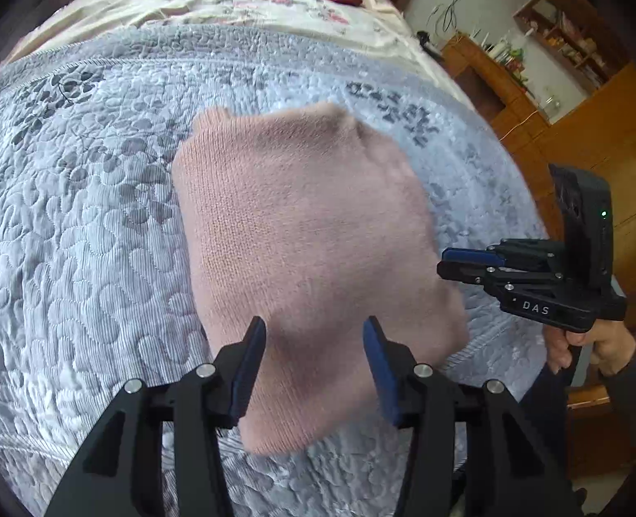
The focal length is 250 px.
1. Is it the spot at (247, 251) or the spot at (402, 112) that's farther from the camera?
The spot at (402, 112) is the farther one.
2. Length of the straight line joining the spot at (247, 251) and the spot at (201, 399)?
Approximately 0.094 metres.
3. What is the Euclidean distance between the spot at (245, 214) and the spot at (286, 279)?
approx 0.046 metres
4. the spot at (201, 399) further from lens than the spot at (123, 197)
no
5. How far back from the lens is the spot at (245, 214)?
Its depth is about 0.144 metres.
